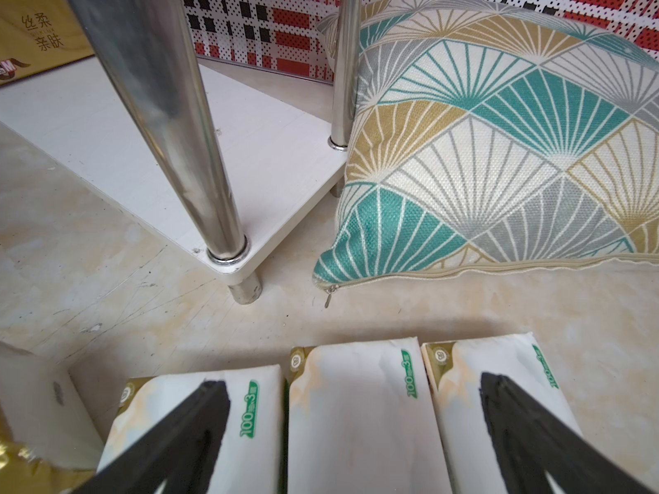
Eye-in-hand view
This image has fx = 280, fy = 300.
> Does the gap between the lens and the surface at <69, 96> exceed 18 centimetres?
Yes.
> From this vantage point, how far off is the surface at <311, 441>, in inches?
6.1 inches.
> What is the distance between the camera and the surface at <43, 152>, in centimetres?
27.3 centimetres.
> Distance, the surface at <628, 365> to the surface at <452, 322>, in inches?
6.5 inches.
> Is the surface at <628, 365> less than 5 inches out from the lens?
No.
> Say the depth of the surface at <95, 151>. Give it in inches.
10.7 inches.
